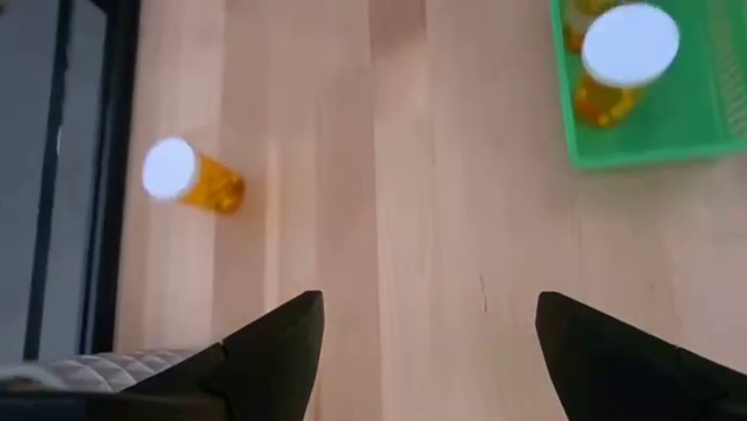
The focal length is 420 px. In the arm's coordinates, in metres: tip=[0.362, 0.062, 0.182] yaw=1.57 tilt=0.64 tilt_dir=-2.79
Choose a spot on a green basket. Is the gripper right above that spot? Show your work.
Green basket: at (711, 111)
Going straight down, the gripper lands at: (464, 331)
Offset right in the image ≈ 0.166 m
Offset up in the image ≈ 0.136 m
Image right, in the arm's axes = (cos(yaw), sin(yaw)) = (cos(1.57), sin(1.57)) = (0.001, 1.000)
Image up, in the arm's axes = (-sin(yaw), cos(yaw)) = (-1.000, 0.001)
Move = offset right × image right + offset up × image up = 0.166 × (0.001, 1.000) + 0.136 × (-1.000, 0.001) = (-0.136, 0.166) m
New position = tip + move = (0.362, 0.062) + (-0.136, 0.166) = (0.226, 0.228) m
Distance to move = √((-0.136)² + 0.166²) = 0.215 m
Lined up (within 0.02 m)? 0.215 ≥ 0.02, so no
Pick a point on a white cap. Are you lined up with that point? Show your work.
White cap: at (630, 41)
Going straight down, the gripper lands at: (464, 331)
Offset right in the image ≈ 0.102 m
Offset up in the image ≈ 0.150 m
Image right, in the arm's axes = (cos(yaw), sin(yaw)) = (cos(1.57), sin(1.57)) = (0.001, 1.000)
Image up, in the arm's axes = (-sin(yaw), cos(yaw)) = (-1.000, 0.001)
Move = offset right × image right + offset up × image up = 0.102 × (0.001, 1.000) + 0.150 × (-1.000, 0.001) = (-0.150, 0.102) m
New position = tip + move = (0.362, 0.062) + (-0.150, 0.102) = (0.212, 0.164) m
Distance to move = √((-0.150)² + 0.102²) = 0.181 m
Lined up (within 0.02 m)? 0.181 ≥ 0.02, so no
